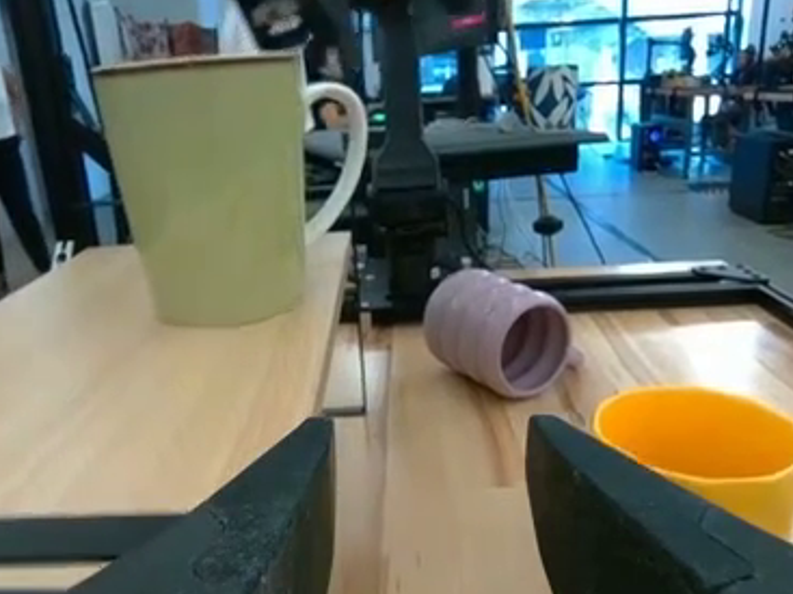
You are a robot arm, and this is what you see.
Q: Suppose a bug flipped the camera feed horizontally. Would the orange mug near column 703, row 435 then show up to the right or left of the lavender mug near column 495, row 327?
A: left
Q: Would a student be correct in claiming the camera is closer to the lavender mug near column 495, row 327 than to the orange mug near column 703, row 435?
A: no
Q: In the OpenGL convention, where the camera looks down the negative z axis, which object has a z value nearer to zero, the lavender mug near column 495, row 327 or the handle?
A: the handle
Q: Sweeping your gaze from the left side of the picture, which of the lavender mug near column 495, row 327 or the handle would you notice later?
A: the lavender mug
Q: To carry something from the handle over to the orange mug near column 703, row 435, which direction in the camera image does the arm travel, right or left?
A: right
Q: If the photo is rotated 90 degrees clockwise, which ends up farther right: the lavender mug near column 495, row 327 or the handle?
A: the handle
